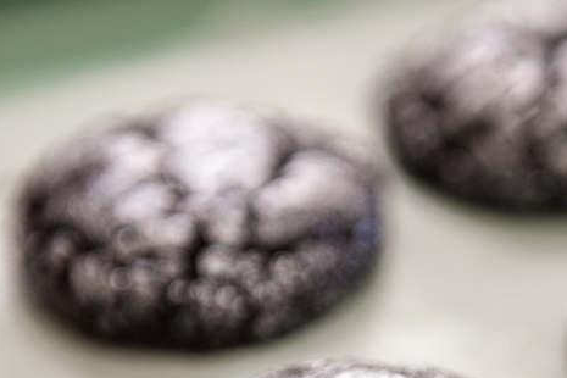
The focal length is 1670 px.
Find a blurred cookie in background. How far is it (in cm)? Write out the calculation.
Location: (199, 226)
Edges: (18, 243), (377, 211)
Apparent size = sqrt((377 - 18)**2 + (243 - 211)**2) = 360 px
Actual size ~ 6.0 cm
Distance from the camera = focal length * actual size / apparent size = 1670 * 6.0 / 360 = 27.8 cm
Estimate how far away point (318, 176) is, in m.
0.28
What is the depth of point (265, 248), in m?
0.27
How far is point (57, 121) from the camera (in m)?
0.33
